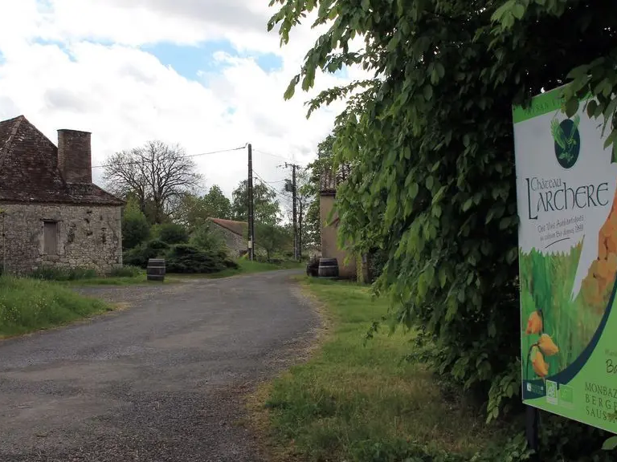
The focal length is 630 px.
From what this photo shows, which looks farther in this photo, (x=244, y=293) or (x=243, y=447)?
(x=244, y=293)

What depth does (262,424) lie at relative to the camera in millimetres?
5311

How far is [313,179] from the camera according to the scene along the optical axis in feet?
120

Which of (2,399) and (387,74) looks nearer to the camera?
(387,74)

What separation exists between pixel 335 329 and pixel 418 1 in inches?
339

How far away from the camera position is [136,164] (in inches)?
2406

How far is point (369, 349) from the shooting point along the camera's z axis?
8534 millimetres

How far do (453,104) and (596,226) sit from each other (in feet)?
3.93

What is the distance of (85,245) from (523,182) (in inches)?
1049

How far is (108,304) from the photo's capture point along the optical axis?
15484mm

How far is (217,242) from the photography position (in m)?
42.1

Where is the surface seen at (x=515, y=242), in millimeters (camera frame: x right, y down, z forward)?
(1305, 74, 4039)

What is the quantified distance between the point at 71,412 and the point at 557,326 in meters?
4.26

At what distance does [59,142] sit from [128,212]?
1663cm

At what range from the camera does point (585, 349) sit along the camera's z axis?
10.8ft

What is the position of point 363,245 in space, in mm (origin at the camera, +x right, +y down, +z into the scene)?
(477, 123, 5507)

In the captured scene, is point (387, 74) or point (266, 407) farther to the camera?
point (266, 407)

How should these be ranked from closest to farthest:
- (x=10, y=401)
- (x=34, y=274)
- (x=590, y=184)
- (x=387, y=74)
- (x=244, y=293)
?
(x=590, y=184), (x=387, y=74), (x=10, y=401), (x=244, y=293), (x=34, y=274)

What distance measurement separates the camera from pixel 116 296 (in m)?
18.6

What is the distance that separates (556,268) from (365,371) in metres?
3.83

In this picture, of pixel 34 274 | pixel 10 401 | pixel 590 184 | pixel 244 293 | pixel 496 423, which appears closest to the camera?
pixel 590 184

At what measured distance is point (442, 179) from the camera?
412 centimetres

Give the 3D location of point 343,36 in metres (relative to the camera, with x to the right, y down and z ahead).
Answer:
(0.21, -1.18, 3.80)
